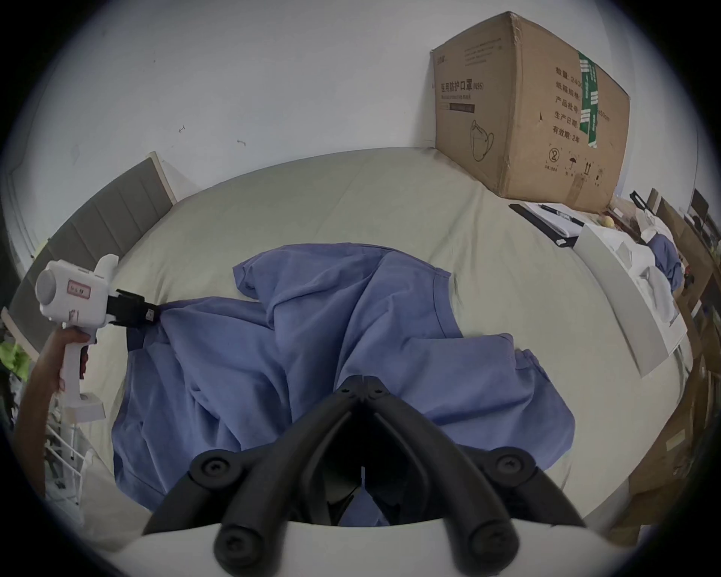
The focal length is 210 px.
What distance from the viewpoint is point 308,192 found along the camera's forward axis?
0.494 metres

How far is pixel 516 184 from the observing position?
39.1 centimetres

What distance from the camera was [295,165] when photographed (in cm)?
76.4

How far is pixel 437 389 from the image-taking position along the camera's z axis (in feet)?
0.475

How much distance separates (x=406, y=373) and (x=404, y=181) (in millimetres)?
479

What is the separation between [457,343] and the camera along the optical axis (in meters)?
0.173

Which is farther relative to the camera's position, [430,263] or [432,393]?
[430,263]

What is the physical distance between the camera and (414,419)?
6.8 centimetres

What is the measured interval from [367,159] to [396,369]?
0.746 meters

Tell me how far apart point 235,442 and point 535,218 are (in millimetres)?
594

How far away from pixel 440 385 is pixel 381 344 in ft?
0.195

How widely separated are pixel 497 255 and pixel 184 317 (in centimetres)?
44.2

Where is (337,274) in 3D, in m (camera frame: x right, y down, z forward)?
(-0.025, -0.016, 0.235)

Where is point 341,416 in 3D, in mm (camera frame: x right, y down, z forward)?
(-7, 50, 75)

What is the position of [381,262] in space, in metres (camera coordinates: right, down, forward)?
(0.025, -0.031, 0.253)

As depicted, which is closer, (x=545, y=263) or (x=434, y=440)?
(x=434, y=440)

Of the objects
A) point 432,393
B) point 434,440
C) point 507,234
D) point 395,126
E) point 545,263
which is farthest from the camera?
point 395,126

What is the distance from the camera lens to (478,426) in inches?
4.90

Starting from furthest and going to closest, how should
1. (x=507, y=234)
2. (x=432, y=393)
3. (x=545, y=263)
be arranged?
1. (x=507, y=234)
2. (x=545, y=263)
3. (x=432, y=393)

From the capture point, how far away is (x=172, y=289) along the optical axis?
0.998 ft

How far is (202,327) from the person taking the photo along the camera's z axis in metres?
0.207

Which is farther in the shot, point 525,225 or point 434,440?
point 525,225

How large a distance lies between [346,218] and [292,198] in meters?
0.201
